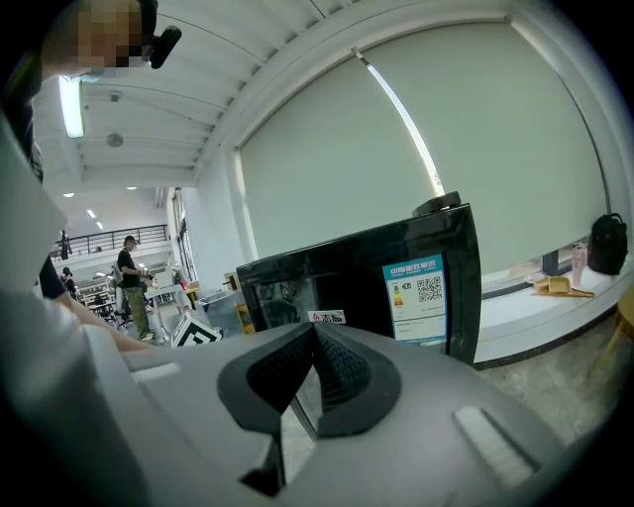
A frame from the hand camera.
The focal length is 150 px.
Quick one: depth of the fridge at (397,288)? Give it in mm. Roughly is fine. 158
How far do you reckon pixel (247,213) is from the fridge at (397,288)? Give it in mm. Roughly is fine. 1758
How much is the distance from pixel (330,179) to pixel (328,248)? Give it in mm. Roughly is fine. 1018
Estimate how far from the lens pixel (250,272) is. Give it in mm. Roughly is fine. 277
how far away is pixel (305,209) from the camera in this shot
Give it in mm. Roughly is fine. 1220
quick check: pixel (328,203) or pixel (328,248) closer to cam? pixel (328,248)
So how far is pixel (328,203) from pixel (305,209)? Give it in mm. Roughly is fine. 214
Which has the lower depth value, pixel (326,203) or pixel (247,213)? pixel (326,203)
